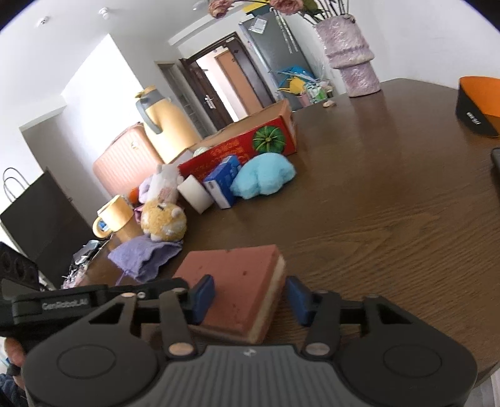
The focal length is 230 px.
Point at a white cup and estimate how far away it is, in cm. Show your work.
Position in the image: (197, 194)
Opposite edges: (183, 181), (207, 208)
Apparent span = sqrt((207 - 183)^2 + (208 - 181)^2) = 36 px
Actual span ≈ 5.7 cm
Distance from the camera = focal length * actual span / apparent span = 230 * 5.7 / 36 = 36.4 cm
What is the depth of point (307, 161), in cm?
33.7
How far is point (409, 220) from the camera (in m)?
0.160
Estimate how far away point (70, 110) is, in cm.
255.8
